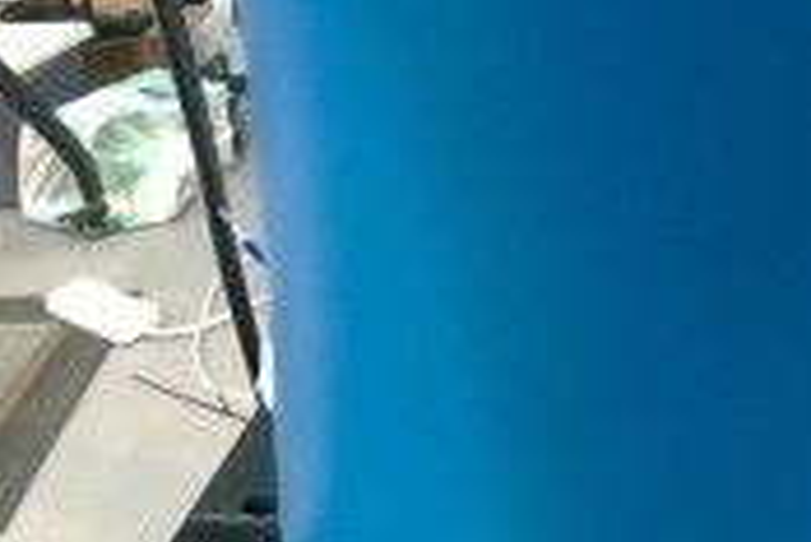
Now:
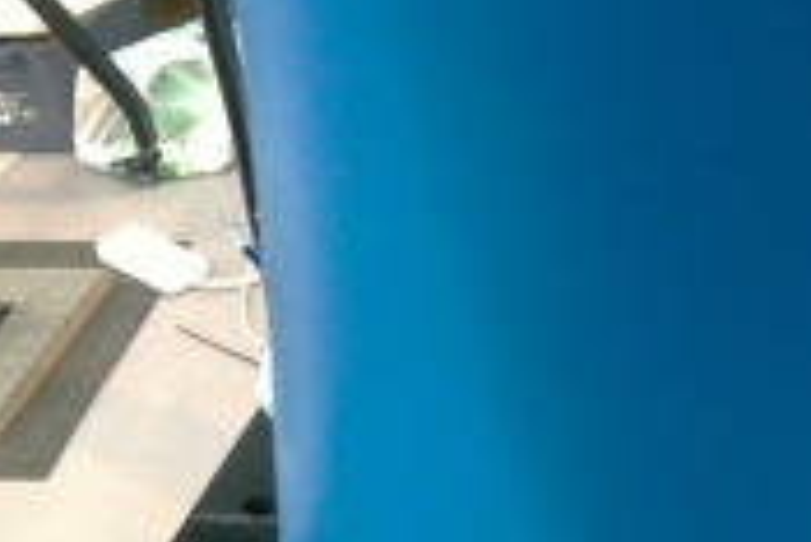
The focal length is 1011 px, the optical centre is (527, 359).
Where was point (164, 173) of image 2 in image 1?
[112, 225]
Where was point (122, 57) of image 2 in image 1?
[66, 113]
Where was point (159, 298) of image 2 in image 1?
[112, 349]
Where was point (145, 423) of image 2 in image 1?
[103, 473]
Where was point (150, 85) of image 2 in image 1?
[95, 139]
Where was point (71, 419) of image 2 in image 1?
[27, 472]
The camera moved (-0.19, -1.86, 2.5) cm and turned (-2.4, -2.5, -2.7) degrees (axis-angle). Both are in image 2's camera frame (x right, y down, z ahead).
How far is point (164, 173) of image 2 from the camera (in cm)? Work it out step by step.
In image 1: (112, 225)
Lens distortion: small
With the camera's turn undone = (112, 225) rotated by (2.4, 2.5, 2.7) degrees = (168, 166)
Shift in y = 166 − 173 = -7 px, too small to triangulate
Estimated depth ≈ 222.9 cm
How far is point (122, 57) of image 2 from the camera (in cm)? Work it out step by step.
In image 1: (66, 113)
Lens distortion: small
With the camera's turn undone = (66, 113) rotated by (2.4, 2.5, 2.7) degrees = (126, 52)
Shift in y = 52 − 57 = -5 px, too small to triangulate
Estimated depth ≈ 227.2 cm
